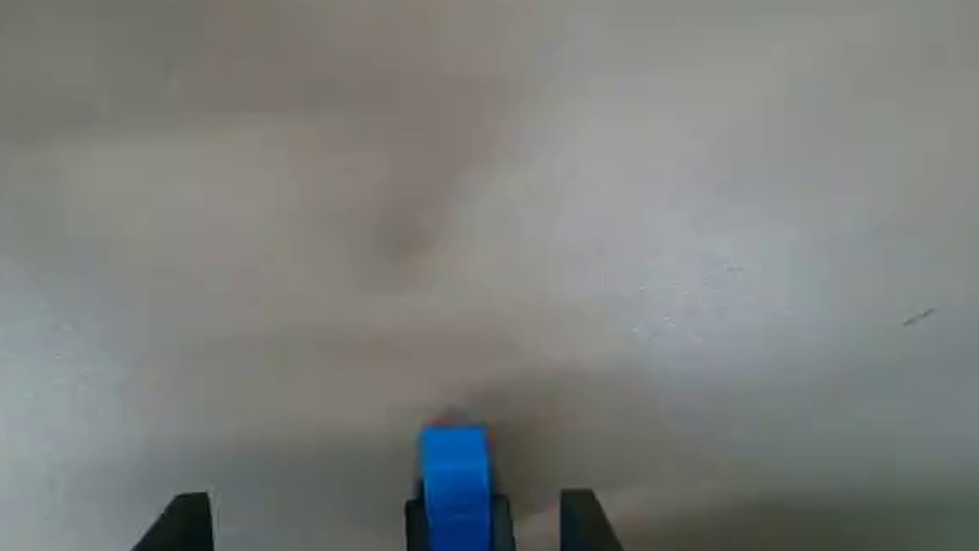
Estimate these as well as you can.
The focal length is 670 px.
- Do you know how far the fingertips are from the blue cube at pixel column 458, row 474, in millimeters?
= 36
